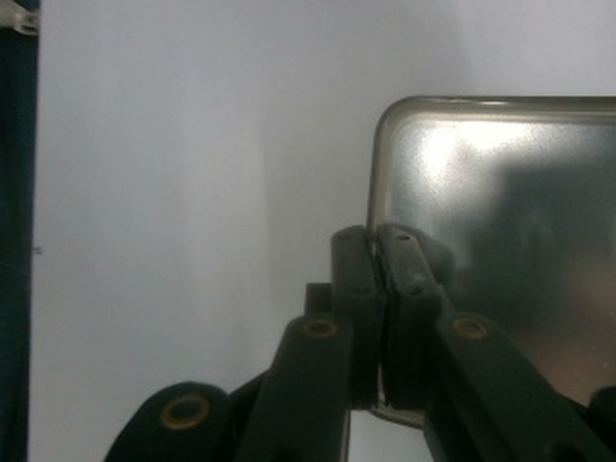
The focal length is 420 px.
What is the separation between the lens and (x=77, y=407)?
0.15 meters

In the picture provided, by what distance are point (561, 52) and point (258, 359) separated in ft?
0.67

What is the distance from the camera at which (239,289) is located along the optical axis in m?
0.17

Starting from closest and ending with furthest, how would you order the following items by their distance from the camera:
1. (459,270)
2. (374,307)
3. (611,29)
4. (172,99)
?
(374,307), (459,270), (172,99), (611,29)

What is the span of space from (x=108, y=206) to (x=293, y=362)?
0.13 m

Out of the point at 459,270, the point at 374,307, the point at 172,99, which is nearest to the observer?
the point at 374,307

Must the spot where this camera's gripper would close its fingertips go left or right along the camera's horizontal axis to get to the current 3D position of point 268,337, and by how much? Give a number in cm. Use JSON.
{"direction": "left", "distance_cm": 3.0}

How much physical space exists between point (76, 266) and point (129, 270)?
0.065 feet

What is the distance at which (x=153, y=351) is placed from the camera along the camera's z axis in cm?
15.9

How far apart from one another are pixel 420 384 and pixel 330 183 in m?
0.11

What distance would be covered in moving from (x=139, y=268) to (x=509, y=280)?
13.1 centimetres

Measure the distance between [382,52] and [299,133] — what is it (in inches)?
2.23

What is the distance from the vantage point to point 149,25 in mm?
185

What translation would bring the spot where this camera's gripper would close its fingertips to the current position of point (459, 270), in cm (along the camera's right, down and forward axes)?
(2.7, 0.4, 0.2)

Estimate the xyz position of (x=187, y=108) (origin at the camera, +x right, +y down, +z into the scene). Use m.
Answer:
(-0.050, -0.052, 0.179)

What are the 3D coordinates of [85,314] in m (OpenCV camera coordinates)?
(-0.082, 0.031, 0.160)

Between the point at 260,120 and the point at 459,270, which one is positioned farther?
the point at 260,120

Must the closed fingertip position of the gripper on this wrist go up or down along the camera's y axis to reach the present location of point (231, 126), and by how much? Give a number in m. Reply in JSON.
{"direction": "up", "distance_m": 0.051}

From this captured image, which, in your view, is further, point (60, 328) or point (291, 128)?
point (291, 128)

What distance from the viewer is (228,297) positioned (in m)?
0.17

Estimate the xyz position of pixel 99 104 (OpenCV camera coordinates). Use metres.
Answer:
(-0.086, -0.052, 0.176)

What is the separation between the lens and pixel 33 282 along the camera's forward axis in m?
0.16

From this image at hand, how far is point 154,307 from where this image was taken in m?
0.16

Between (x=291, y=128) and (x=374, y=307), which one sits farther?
(x=291, y=128)

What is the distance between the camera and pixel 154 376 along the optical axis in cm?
15.8

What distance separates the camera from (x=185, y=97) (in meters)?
0.18

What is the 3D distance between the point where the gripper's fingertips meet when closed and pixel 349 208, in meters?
0.07
